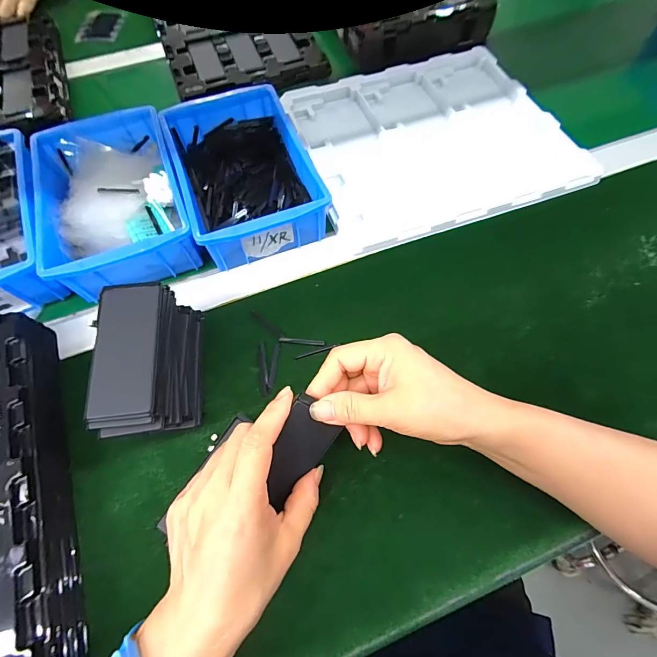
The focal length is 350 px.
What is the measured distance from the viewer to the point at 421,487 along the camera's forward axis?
28.3 cm

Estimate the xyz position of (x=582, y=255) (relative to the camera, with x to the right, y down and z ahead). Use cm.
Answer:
(27.4, -7.9, 37.8)

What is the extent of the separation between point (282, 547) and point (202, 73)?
1.972 ft

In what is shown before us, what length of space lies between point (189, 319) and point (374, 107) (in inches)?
15.21

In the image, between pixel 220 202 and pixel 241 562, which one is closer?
pixel 241 562

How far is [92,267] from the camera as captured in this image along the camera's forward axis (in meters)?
0.305

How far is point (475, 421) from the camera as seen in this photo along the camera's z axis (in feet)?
0.710

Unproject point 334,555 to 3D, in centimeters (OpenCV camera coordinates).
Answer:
(0.4, 16.9, 26.0)

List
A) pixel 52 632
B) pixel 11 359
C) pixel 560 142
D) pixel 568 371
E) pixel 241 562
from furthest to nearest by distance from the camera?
pixel 560 142 > pixel 568 371 > pixel 11 359 > pixel 52 632 > pixel 241 562

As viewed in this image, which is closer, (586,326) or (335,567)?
(335,567)

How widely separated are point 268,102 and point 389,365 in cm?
36.9

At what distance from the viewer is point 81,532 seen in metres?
0.274

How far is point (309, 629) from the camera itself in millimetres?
243

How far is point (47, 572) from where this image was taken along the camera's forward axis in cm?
23.3

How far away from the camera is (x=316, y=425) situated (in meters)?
0.243

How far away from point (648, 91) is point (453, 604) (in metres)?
0.820

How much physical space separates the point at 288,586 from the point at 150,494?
0.131m

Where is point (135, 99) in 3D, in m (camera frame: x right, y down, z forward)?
(-0.504, -0.599, 0.913)

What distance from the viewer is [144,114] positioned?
39.3 cm

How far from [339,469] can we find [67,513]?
21.2cm

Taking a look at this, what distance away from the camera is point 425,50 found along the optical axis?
0.523m

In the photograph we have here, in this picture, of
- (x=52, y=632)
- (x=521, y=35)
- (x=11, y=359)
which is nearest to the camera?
(x=52, y=632)
